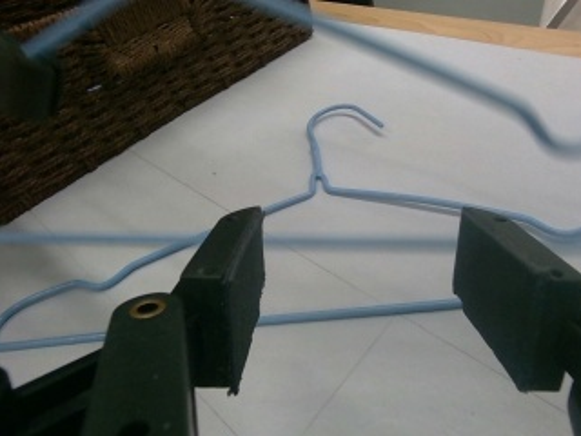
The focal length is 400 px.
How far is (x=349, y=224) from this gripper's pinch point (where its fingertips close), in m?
0.139

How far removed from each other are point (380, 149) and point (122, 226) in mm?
197

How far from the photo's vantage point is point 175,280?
0.249 metres

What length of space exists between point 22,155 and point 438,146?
0.314 m

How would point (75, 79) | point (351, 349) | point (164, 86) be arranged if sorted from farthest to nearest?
point (164, 86), point (75, 79), point (351, 349)

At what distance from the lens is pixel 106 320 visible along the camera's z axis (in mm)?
239

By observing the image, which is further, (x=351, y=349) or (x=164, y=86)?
(x=164, y=86)

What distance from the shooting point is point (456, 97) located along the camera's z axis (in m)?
0.320

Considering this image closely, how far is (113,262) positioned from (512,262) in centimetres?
25.6

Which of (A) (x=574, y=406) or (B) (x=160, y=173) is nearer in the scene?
(A) (x=574, y=406)

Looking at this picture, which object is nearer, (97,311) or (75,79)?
(97,311)

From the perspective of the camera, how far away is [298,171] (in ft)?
0.971

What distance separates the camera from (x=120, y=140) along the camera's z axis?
0.361m

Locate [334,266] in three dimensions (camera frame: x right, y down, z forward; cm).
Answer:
(2.6, 2.8, 22.9)

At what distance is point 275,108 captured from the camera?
0.366 metres

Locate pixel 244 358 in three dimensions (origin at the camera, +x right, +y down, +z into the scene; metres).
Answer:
(-0.009, 0.029, 0.083)

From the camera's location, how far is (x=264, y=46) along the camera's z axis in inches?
16.54

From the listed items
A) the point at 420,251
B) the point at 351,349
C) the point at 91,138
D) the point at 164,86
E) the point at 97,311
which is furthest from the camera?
the point at 164,86

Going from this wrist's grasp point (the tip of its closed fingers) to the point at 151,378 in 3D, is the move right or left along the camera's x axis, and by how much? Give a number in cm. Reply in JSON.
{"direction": "left", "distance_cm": 3.7}

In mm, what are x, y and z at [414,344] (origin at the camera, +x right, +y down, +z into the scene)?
(60, 61, 187)

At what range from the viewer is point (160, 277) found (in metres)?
0.254

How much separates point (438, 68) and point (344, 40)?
12.5 centimetres

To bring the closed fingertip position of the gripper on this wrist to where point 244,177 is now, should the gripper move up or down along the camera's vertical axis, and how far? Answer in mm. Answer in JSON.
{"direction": "up", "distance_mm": 37}

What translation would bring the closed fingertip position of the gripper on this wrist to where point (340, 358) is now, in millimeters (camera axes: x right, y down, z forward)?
(6, 62, 80)

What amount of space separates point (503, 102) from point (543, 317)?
289 millimetres

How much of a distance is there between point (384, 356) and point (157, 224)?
18.4 cm

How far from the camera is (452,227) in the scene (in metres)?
0.229
